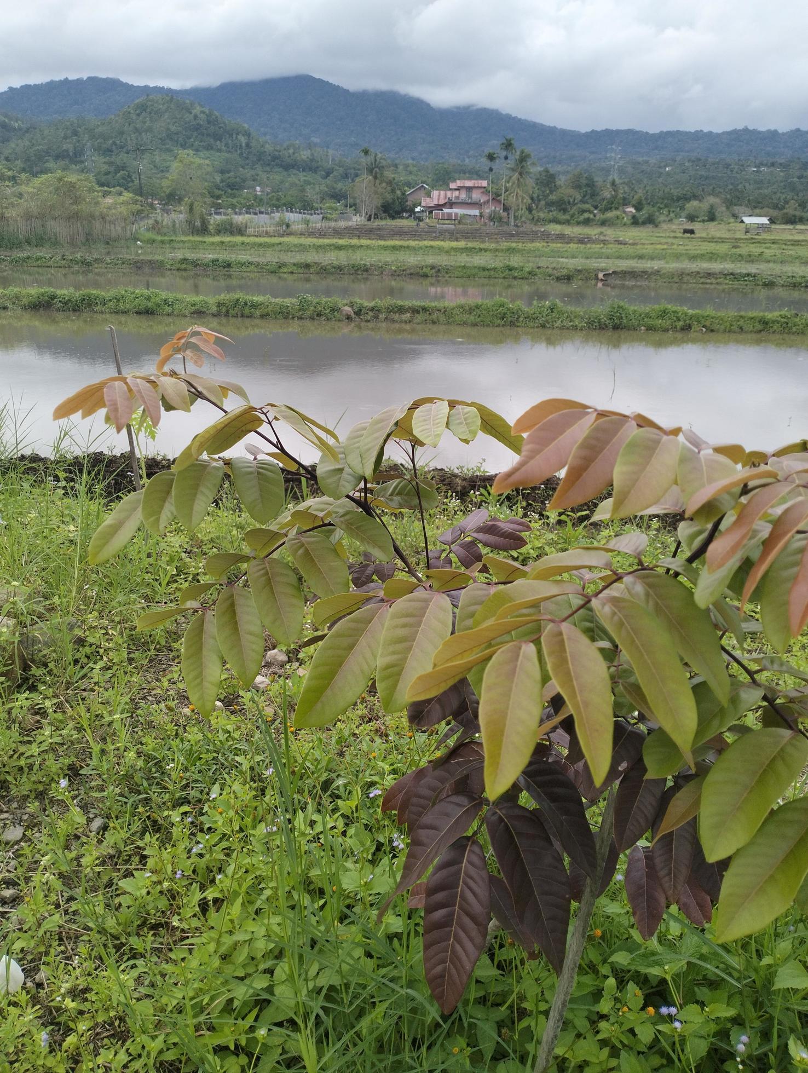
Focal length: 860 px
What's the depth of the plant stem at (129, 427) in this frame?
Estimated at 446.3cm.
